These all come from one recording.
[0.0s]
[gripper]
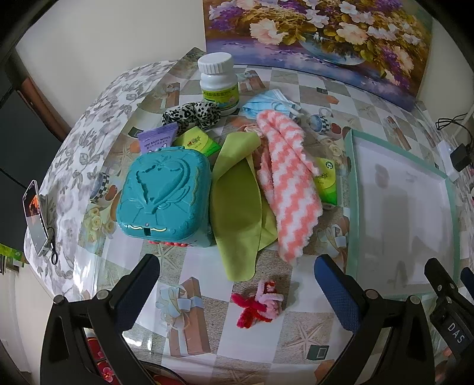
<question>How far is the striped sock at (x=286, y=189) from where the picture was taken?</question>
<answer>around 0.175 m</answer>
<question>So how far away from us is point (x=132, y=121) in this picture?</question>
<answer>around 0.273 m</answer>
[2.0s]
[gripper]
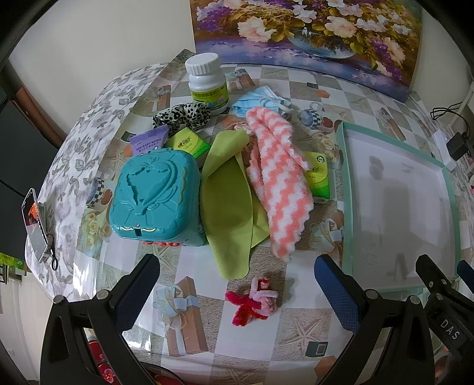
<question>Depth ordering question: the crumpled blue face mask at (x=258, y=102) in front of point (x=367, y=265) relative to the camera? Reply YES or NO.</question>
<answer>NO</answer>
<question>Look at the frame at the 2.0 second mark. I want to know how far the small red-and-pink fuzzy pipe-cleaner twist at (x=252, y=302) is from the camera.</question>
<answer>around 0.159 m</answer>
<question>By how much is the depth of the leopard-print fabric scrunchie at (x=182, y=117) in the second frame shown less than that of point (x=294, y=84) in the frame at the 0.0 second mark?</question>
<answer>0.078 m</answer>
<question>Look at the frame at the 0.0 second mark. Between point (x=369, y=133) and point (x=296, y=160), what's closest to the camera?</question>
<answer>point (x=296, y=160)</answer>
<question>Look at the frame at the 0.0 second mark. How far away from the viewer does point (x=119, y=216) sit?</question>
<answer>around 0.133 m</answer>
